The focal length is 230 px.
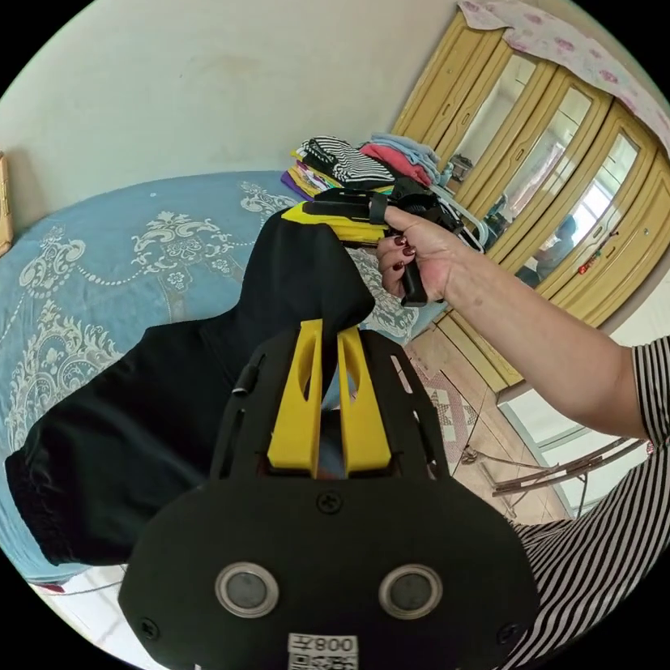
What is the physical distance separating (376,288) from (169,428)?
0.621m

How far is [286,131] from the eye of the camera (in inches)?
33.39

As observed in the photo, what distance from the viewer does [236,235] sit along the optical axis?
60.5 centimetres

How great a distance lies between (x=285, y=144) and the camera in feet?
2.988

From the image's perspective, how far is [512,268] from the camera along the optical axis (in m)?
1.146

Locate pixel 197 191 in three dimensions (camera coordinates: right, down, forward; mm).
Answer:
(-519, -541, 665)

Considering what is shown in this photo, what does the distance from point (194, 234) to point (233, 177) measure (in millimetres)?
492

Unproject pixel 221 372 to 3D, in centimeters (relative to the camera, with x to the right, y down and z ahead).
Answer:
(-19.6, 6.5, 36.3)

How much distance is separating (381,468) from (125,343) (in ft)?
1.607

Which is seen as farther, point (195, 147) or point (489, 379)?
point (489, 379)

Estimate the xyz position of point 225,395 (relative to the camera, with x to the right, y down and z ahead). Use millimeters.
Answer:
(-179, 100, 341)

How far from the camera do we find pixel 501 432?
1365mm

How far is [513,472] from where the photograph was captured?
1178mm

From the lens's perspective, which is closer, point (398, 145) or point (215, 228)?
point (215, 228)

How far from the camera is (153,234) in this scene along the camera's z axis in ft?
1.592

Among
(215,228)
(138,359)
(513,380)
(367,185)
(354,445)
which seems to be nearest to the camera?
(354,445)

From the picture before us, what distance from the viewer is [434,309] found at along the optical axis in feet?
2.572

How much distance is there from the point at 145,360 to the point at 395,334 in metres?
0.571

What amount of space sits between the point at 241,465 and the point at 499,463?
71.46 inches

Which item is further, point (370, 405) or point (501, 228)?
point (501, 228)

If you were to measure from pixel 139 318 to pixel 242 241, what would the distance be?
14.14 inches

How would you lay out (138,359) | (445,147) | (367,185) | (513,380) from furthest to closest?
(513,380), (445,147), (367,185), (138,359)

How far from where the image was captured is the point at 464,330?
1.588 metres
